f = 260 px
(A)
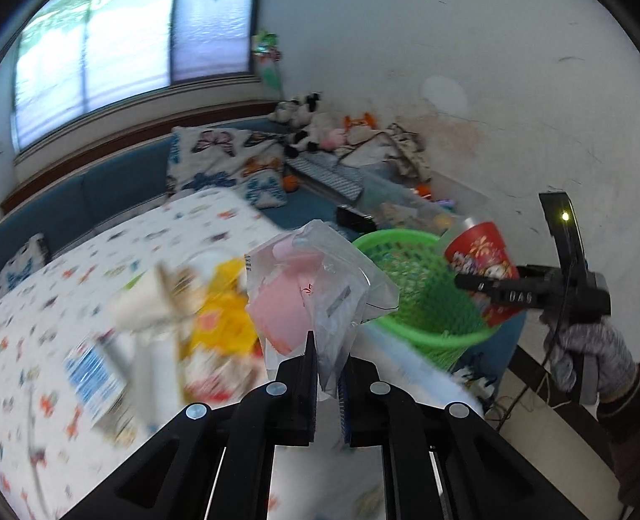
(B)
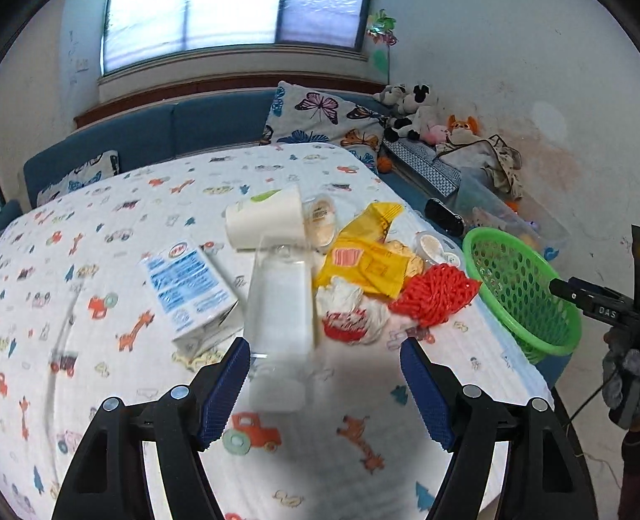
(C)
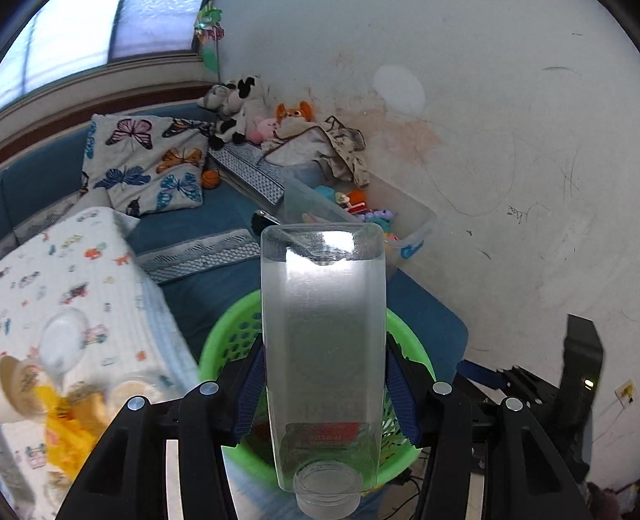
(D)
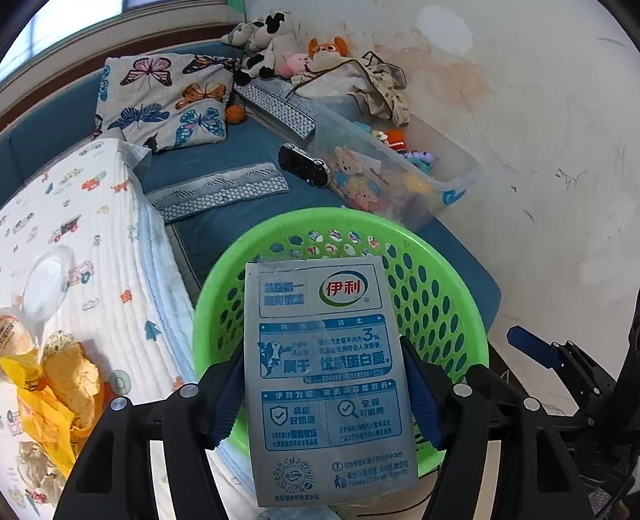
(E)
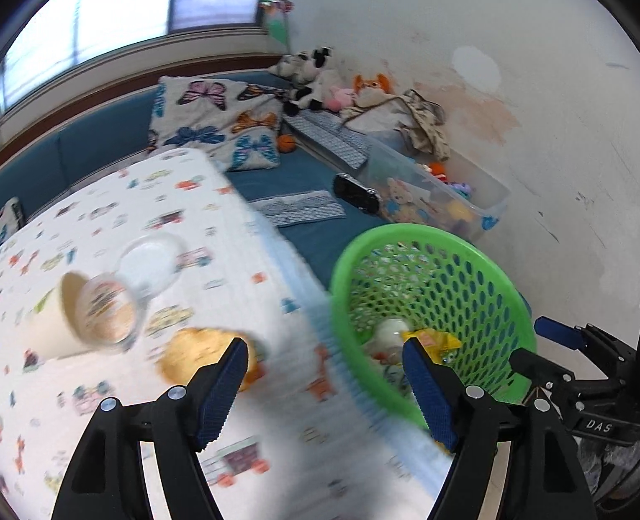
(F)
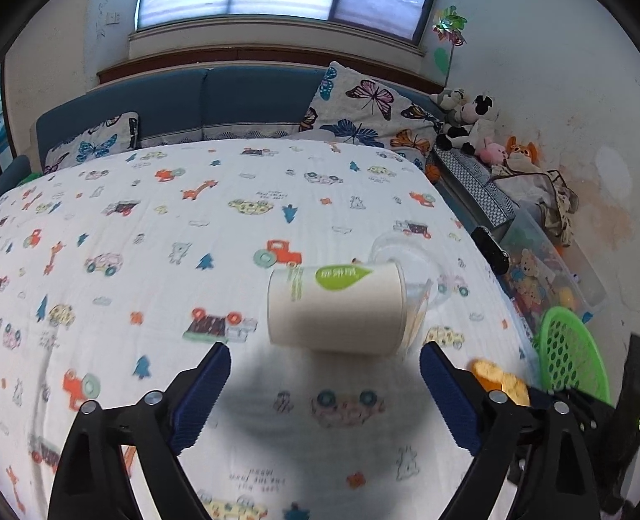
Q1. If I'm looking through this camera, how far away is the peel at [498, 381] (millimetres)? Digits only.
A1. 162

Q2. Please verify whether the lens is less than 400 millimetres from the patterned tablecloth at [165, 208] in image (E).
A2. Yes.

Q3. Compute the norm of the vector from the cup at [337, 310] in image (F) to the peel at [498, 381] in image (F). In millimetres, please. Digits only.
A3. 159

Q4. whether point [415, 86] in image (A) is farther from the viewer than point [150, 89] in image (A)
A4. No.

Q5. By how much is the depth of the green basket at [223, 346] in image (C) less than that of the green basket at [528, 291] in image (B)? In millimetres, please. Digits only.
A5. 136

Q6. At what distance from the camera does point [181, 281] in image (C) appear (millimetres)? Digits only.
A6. 654

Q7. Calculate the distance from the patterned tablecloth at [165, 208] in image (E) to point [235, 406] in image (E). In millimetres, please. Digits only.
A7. 270

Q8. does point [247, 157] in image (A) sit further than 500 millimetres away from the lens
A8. Yes.

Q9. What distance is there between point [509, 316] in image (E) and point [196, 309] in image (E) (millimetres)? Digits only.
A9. 379

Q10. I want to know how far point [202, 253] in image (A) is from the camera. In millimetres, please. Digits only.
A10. 390

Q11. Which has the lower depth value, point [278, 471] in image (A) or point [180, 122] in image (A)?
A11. point [278, 471] in image (A)

